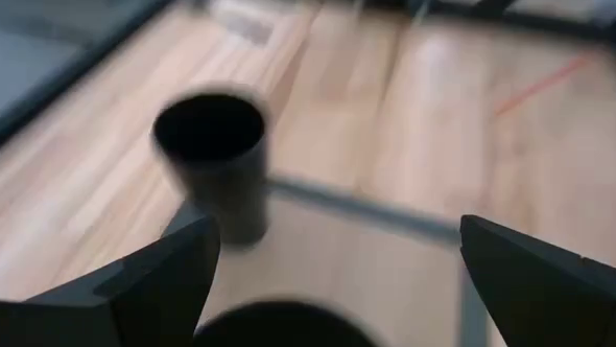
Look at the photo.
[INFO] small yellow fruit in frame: N
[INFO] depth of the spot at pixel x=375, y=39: 54.8 centimetres
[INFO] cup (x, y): x=211, y=155
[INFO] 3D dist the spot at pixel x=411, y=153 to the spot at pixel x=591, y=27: 44.1 centimetres
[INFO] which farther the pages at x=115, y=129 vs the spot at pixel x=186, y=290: not in this picture
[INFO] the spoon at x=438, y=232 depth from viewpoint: not visible
